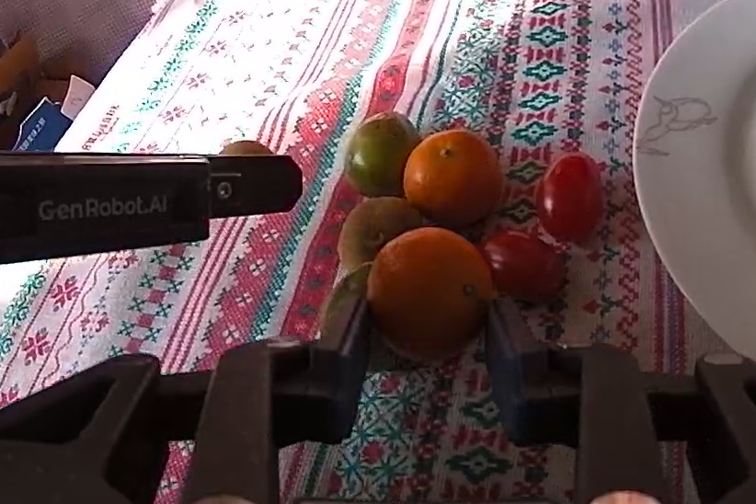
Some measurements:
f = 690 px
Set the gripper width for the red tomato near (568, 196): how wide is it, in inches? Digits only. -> 0.8
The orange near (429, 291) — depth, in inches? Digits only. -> 5.3
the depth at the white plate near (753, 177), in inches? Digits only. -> 7.8
